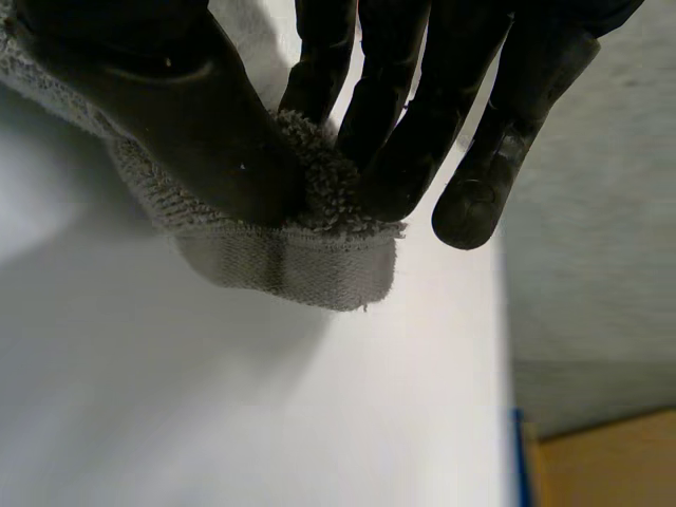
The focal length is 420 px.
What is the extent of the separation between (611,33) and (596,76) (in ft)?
0.162

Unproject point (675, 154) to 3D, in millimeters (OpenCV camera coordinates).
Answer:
(454, -127, 549)

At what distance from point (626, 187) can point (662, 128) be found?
8.6 centimetres

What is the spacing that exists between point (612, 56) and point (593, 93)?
0.045 meters

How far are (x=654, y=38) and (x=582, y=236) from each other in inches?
10.83

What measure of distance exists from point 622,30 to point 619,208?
0.795 feet

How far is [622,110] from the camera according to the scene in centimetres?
54.1

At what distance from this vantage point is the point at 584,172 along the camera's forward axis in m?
0.594

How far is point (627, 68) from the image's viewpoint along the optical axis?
516mm

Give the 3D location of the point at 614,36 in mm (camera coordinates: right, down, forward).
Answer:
(341, -261, 503)

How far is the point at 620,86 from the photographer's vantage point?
528 mm

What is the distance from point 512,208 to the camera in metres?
0.653

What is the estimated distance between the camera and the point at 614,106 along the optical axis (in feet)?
1.774

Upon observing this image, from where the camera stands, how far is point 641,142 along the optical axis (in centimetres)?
55.3

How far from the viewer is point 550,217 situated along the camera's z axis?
0.643 metres

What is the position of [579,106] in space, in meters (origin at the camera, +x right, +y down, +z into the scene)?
(0.328, -0.193, 0.552)

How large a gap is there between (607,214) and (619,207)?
0.058ft

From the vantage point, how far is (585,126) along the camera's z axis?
0.563 m
